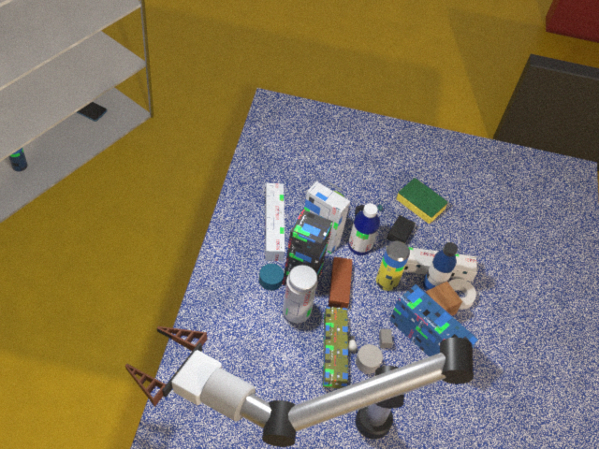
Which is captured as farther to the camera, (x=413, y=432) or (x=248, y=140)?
(x=248, y=140)

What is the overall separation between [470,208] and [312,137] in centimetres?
45.3

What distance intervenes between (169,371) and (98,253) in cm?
102.8

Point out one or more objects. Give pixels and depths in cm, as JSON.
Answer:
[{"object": "cylinder", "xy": [270, 277], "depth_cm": 169.3}, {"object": "box", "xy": [308, 243], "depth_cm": 155.5}]

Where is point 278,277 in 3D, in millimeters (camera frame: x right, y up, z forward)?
(-48, -119, 1694)

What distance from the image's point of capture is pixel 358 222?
5.603 feet

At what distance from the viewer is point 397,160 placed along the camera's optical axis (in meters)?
1.98

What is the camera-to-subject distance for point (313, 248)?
1560mm

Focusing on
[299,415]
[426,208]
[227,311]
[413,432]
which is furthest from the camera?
[426,208]

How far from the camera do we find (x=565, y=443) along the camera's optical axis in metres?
1.56

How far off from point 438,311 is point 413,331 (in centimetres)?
7.6

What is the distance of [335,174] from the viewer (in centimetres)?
192.9

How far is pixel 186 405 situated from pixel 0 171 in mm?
1490

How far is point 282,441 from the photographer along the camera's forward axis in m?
1.27

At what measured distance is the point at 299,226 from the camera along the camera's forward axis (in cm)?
155.6

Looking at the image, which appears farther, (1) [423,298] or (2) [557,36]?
(2) [557,36]

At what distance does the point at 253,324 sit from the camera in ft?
5.42

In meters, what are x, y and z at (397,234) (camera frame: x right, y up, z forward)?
(0.234, -0.024, 1.800)
